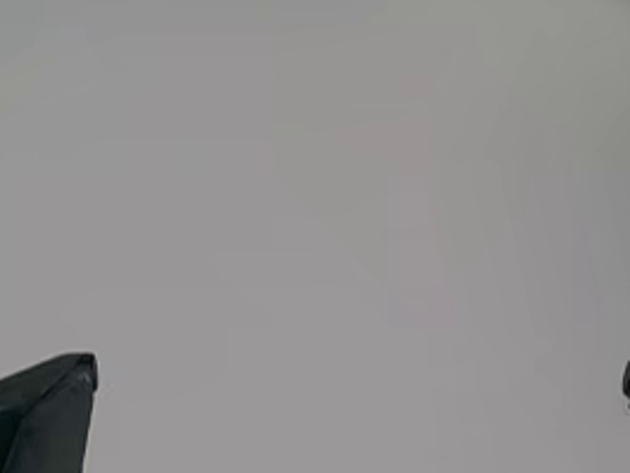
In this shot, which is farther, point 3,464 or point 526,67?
point 526,67

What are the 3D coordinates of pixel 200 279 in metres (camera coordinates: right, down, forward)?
(-0.034, 0.013, 0.275)

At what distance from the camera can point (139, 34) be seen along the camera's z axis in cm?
39.1

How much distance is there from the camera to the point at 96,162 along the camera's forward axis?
319 millimetres

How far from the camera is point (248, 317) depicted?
263 mm

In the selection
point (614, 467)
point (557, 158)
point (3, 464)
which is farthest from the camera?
point (557, 158)

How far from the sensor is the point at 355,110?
34.7 centimetres

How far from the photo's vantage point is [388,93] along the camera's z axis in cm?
35.8

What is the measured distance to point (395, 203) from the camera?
30.5cm

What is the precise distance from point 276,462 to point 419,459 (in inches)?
1.36

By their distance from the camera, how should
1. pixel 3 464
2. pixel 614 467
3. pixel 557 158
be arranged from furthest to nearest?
1. pixel 557 158
2. pixel 614 467
3. pixel 3 464

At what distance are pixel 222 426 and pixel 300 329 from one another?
0.040 m

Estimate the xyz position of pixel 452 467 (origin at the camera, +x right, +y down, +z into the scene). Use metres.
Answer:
(0.033, 0.056, 0.225)

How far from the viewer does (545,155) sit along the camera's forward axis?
1.075 ft

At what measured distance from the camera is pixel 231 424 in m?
0.233

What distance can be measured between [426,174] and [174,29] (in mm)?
139

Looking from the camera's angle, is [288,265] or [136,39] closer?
[288,265]

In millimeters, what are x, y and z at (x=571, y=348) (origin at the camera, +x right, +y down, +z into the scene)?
(69, 30, 256)

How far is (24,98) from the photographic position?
0.352 m

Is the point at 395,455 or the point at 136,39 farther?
the point at 136,39

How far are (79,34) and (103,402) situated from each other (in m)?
0.204

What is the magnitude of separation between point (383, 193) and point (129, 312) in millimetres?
94

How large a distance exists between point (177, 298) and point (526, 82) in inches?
6.80
